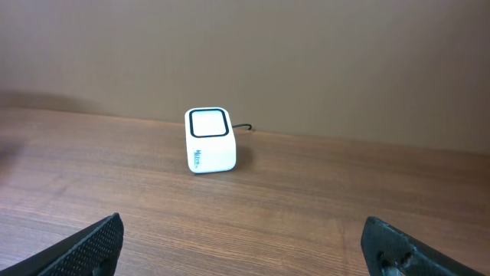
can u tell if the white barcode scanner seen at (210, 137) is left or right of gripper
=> Left
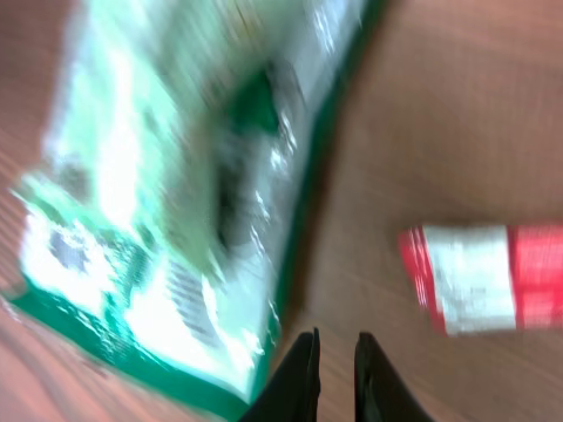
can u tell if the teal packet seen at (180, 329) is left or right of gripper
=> Left
